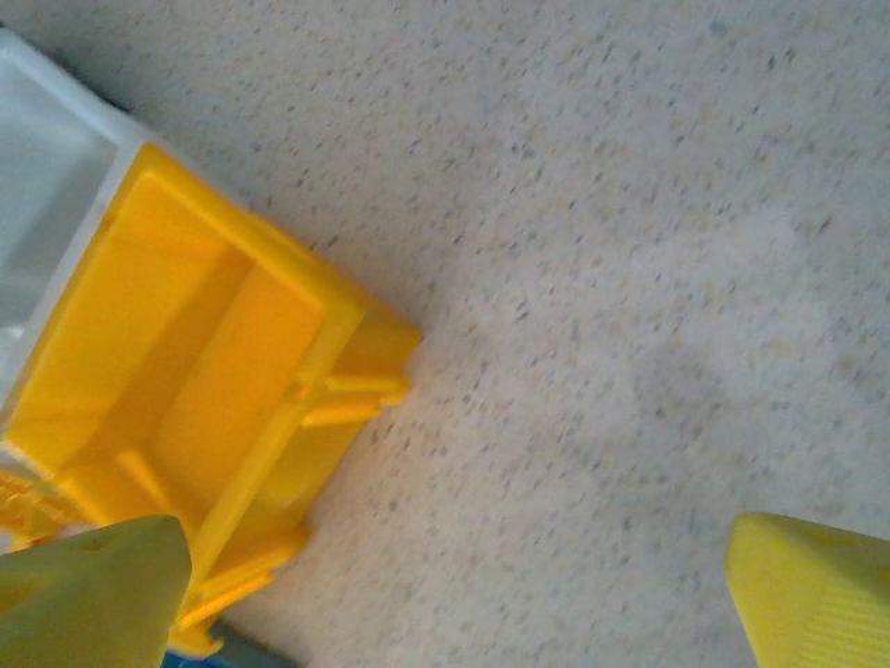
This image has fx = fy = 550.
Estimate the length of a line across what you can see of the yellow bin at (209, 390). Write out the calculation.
Physical span ≈ 12.9 cm
Edge pixels: (51, 319), (314, 497)
Apparent span = √((314 - 51)² + (497 - 319)²) = 318 px
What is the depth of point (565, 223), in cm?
22.5
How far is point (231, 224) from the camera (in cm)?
18.9
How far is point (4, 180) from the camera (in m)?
0.288
